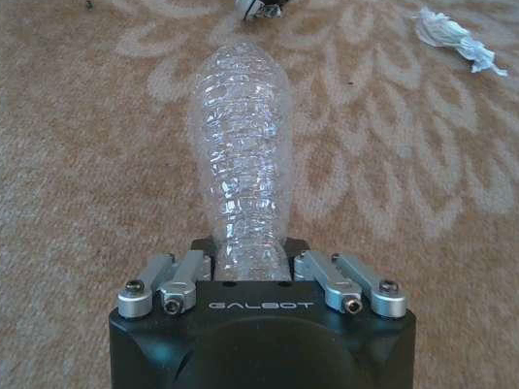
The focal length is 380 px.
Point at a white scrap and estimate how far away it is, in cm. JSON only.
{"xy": [452, 36], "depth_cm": 31.6}
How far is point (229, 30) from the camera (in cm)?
31.3
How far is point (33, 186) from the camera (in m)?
0.242
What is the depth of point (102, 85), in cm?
27.8
